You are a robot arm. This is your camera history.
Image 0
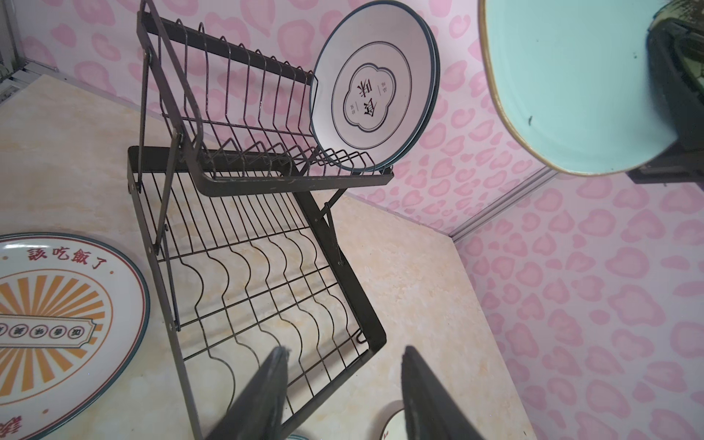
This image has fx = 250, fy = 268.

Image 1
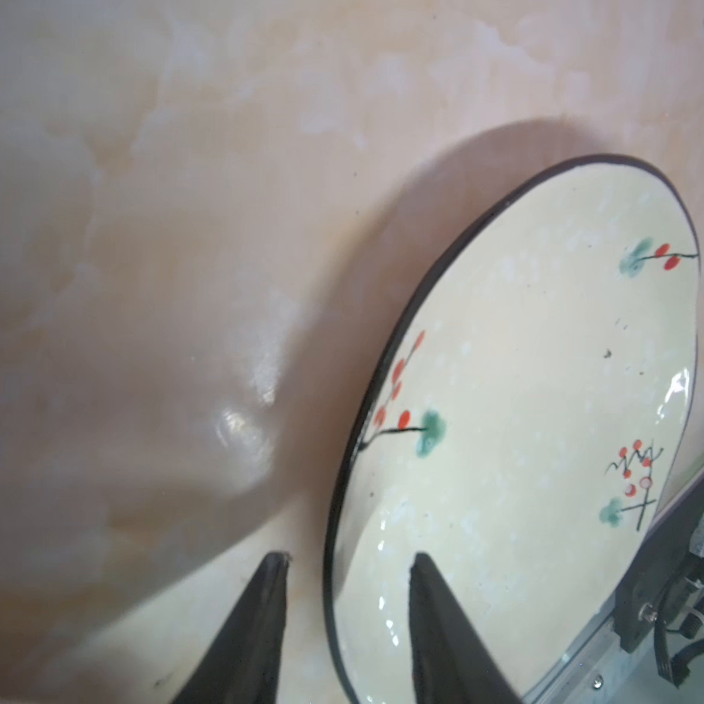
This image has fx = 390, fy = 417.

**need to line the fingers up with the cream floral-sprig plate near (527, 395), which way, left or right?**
Right.

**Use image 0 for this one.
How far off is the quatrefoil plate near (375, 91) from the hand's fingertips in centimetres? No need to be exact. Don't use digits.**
Thirty-three centimetres.

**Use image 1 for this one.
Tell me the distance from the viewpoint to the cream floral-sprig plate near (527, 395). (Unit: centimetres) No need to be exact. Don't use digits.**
Fifteen centimetres.

